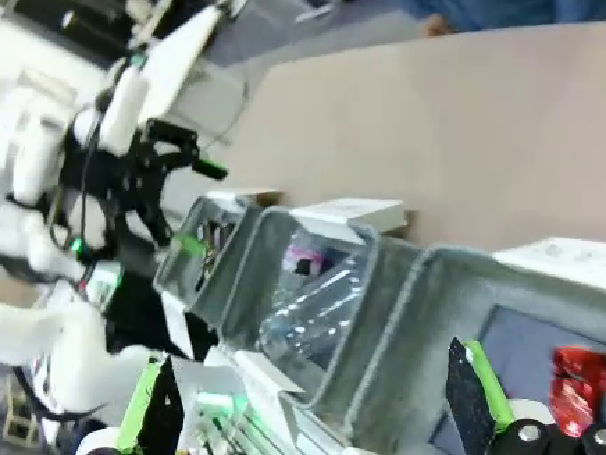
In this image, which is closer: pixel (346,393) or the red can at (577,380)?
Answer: The red can at (577,380)
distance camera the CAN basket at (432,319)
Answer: 50.5 cm
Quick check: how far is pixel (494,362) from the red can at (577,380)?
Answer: 10.3 cm
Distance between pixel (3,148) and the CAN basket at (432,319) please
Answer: 46.9 cm
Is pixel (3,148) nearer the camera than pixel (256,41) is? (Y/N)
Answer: Y
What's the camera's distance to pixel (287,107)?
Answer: 108.0 cm
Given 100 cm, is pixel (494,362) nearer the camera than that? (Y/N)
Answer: Y
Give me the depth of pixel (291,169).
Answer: 96.3 cm
